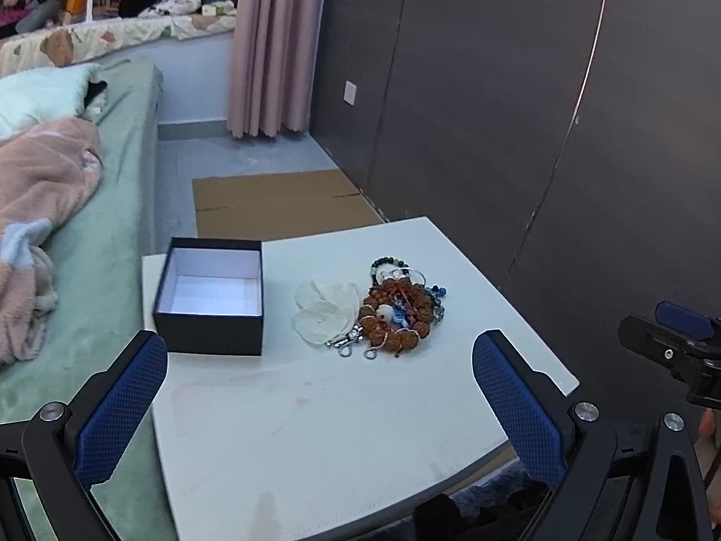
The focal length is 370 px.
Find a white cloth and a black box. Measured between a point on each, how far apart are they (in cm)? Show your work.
White cloth: at (329, 307), depth ≈ 40.5 cm
Black box: at (211, 316), depth ≈ 30.7 cm
Difference across the image ≈ 10.9 cm
Depth difference = 40.5 − 30.7 = 9.8 cm
Straight-line distance = √(difference across the image² + depth difference²) = √(10.9² + 9.8²) = 14.7 cm
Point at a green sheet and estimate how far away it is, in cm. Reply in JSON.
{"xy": [92, 278], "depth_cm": 39.2}
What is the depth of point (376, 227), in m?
0.556
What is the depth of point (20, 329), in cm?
27.6
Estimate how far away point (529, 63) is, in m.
0.682
